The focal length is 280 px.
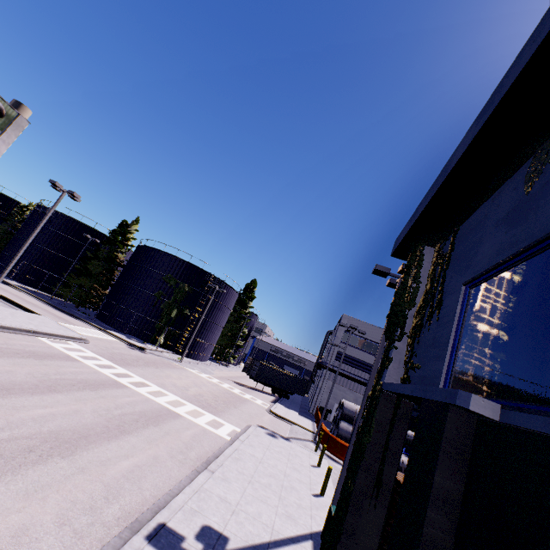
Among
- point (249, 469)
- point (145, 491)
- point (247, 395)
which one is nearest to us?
point (145, 491)

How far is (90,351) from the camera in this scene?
66.6 ft

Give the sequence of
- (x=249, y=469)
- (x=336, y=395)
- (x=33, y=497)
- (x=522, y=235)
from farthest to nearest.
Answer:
(x=336, y=395), (x=249, y=469), (x=33, y=497), (x=522, y=235)

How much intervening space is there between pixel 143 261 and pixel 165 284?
5.08 m

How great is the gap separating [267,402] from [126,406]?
71.7 ft

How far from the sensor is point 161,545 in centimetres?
598

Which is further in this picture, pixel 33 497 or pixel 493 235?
pixel 33 497

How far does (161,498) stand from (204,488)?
1499 millimetres

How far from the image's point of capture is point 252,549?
7043mm

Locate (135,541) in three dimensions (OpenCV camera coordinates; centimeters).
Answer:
(-292, 558, 575)

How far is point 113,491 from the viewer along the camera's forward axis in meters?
7.35

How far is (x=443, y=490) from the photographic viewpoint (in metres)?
3.96

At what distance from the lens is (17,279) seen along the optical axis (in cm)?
4125

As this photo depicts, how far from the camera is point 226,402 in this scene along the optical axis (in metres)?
23.2

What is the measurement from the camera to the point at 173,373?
25484mm

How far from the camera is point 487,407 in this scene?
382 cm

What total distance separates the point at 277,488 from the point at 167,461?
14.8ft

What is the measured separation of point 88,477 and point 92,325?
1138 inches

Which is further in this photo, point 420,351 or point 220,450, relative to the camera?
point 220,450

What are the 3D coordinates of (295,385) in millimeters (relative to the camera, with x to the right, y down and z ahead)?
(3119, 17054, 42469)

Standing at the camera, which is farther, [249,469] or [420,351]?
[249,469]

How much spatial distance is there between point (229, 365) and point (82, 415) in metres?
47.9

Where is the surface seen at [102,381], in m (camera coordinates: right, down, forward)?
(-9.60, 5.91, 15.32)
